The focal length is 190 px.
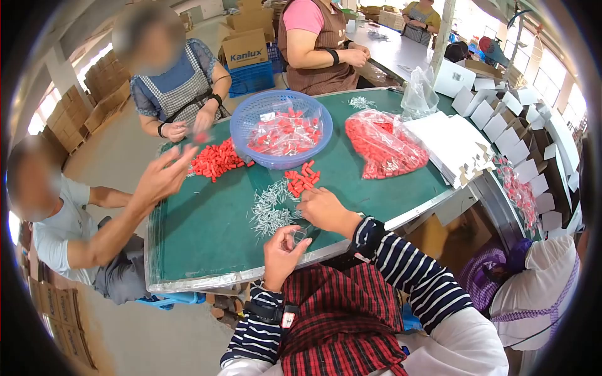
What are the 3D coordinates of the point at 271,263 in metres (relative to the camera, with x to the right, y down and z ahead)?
(-0.057, 0.157, 0.341)

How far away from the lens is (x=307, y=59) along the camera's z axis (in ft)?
2.180

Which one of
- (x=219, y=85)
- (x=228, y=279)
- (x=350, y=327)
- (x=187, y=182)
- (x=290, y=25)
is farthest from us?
(x=219, y=85)

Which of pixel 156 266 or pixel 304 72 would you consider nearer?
pixel 156 266

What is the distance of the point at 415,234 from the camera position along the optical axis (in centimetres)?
109.2

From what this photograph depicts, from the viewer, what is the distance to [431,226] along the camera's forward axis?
43.84 inches

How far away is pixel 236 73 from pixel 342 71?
1.300 meters

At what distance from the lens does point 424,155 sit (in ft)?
1.664

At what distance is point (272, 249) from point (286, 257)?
30 mm

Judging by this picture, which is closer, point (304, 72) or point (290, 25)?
point (290, 25)

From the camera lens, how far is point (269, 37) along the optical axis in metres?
1.852

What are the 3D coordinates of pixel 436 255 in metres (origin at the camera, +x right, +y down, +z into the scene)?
(0.945, 0.519, 1.025)

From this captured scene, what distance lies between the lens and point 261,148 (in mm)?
525

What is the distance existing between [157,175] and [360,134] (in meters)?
0.545

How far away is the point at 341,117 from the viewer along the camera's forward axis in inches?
26.41

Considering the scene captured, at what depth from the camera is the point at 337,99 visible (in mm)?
743

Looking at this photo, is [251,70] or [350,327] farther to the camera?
[251,70]

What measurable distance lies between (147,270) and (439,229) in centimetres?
163.6

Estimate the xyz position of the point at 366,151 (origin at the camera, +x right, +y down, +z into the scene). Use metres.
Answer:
(0.189, -0.086, 0.527)

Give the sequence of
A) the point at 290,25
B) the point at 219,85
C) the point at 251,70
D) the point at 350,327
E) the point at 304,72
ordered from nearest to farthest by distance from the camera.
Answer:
the point at 350,327 < the point at 290,25 < the point at 219,85 < the point at 304,72 < the point at 251,70

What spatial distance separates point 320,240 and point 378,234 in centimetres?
14.8

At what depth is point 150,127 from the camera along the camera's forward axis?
67.8 centimetres

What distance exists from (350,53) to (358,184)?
614 millimetres
